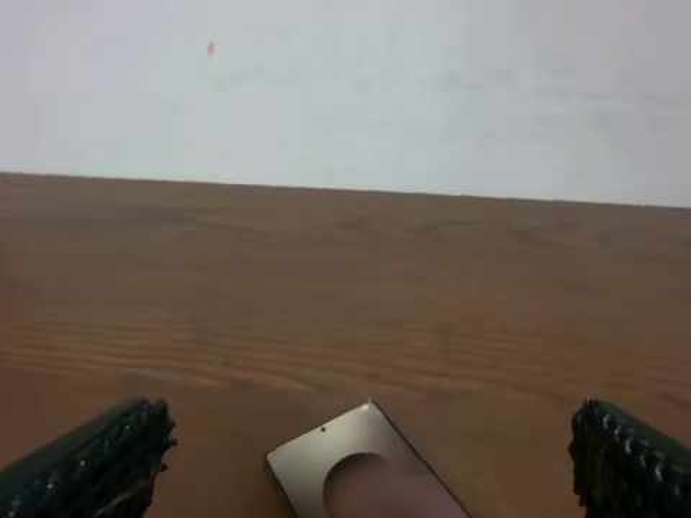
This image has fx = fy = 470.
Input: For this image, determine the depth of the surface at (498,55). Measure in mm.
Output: 531 mm
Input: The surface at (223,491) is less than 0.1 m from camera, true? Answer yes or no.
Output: no
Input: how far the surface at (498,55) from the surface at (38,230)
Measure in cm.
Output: 54.4 cm
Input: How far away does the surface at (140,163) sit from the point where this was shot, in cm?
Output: 64.6 cm
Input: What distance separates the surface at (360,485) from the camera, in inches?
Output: 10.1 in
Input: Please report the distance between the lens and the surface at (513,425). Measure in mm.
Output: 300 mm
